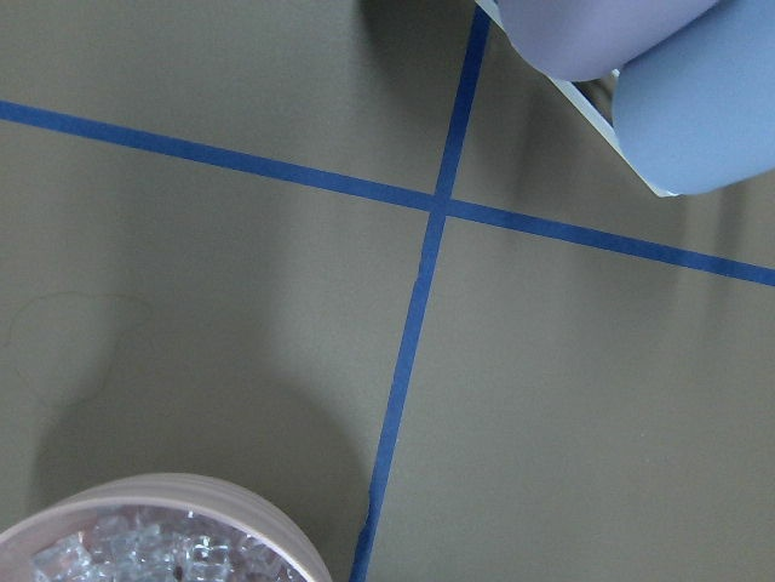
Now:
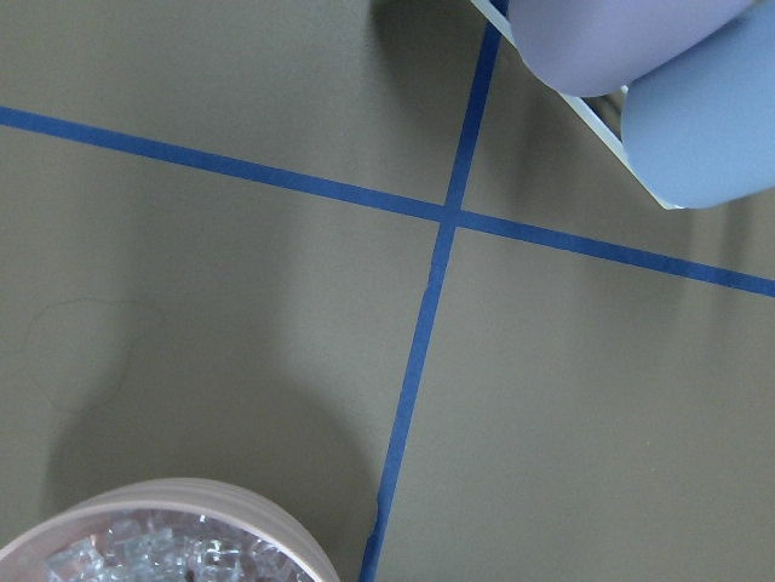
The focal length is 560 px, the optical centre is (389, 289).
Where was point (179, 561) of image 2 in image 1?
[167, 558]
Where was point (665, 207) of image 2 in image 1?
[658, 195]
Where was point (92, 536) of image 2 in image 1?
[79, 533]
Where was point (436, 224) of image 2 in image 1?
[426, 214]
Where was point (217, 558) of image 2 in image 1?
[205, 554]
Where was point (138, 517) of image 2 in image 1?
[125, 513]
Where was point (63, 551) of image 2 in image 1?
[50, 548]
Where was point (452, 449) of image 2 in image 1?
[444, 442]
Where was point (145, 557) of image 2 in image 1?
[133, 553]
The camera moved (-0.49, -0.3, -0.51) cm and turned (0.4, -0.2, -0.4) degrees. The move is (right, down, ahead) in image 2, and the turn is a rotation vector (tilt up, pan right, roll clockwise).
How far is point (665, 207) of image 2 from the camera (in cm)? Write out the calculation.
Match in image 1: (658, 195)
Lens distortion: small
Without the rotation = (658, 195) rotated by (-0.4, 0.2, 0.4) degrees = (661, 201)
Disparity in y = 201 - 207 = -6 px, too small to triangulate
Depth ≈ 33.9 cm
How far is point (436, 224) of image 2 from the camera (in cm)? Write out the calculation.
Match in image 1: (426, 214)
Lens distortion: small
Without the rotation = (426, 214) rotated by (-0.4, 0.2, 0.4) degrees = (428, 218)
Disparity in x = 428 - 436 = -8 px, too small to triangulate
Depth ≈ 33.5 cm
